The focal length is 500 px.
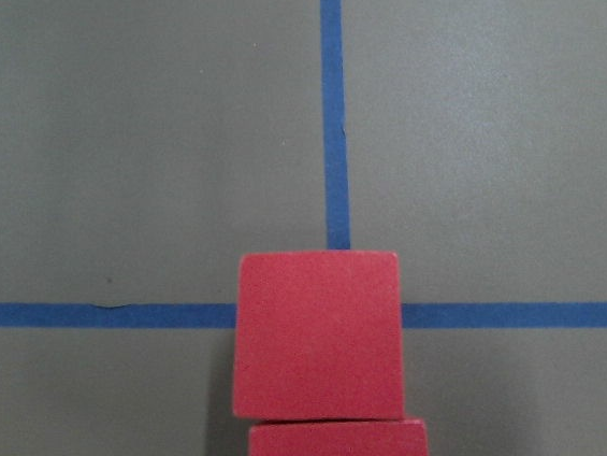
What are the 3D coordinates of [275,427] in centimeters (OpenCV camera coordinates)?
(-0.8, 5.8, 14.5)

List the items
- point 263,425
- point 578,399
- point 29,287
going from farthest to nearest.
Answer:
point 29,287 > point 578,399 > point 263,425

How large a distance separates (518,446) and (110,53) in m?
0.247

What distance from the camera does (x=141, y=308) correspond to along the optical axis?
0.205 m

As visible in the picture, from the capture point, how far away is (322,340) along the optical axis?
0.495 ft

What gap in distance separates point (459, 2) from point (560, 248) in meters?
0.126

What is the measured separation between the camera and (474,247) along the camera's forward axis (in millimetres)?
204

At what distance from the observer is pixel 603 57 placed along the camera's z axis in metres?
0.225

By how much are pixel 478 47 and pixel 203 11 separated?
0.438 feet

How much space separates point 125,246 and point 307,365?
0.106 meters

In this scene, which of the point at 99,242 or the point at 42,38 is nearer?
the point at 99,242

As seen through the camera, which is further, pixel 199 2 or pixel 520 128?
pixel 199 2

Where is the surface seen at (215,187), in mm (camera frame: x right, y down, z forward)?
(-39, -18, 218)

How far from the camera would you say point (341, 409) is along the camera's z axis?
0.475 ft

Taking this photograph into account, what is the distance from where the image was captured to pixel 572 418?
7.24 inches

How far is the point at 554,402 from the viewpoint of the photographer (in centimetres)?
18.6

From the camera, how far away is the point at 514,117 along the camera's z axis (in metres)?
0.219

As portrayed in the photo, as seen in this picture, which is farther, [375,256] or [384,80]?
[384,80]

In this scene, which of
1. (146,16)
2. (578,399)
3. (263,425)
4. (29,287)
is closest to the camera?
(263,425)

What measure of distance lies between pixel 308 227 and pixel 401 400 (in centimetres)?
8.7

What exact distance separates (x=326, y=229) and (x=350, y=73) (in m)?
0.076

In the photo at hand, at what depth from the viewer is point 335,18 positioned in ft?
0.785

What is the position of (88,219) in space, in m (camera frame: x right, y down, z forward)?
(-0.094, -0.004, 0.217)
